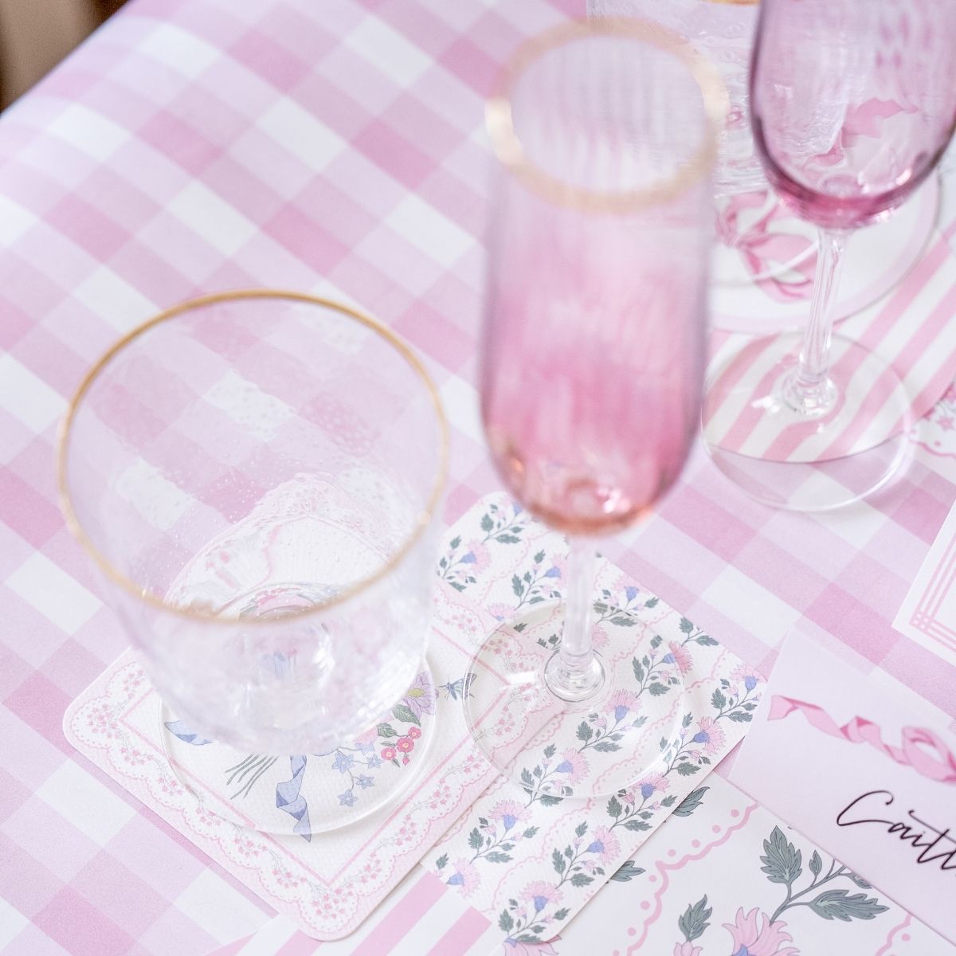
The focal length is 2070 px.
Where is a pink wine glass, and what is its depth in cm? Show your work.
Position in the image: (592, 376)
Edge pixels: (563, 794), (615, 20)
Span in the image = √((615 − 563)² + (794 − 20)²) = 776 px
Real span ≈ 17.2 cm
Depth = focal length × real span ÷ span in the image = 2070 × 17.2 ÷ 776 = 45.9 cm
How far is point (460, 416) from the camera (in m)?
0.638
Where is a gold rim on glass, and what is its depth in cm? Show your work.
Position in the image: (202, 303)
Edge pixels: (56, 483), (446, 421)
Span in the image = √((446 − 56)² + (483 − 421)²) = 395 px
Real span ≈ 9.0 cm
Depth = focal length × real span ÷ span in the image = 2070 × 9.0 ÷ 395 = 47.2 cm
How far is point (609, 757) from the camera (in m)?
0.571
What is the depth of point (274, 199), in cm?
67.8
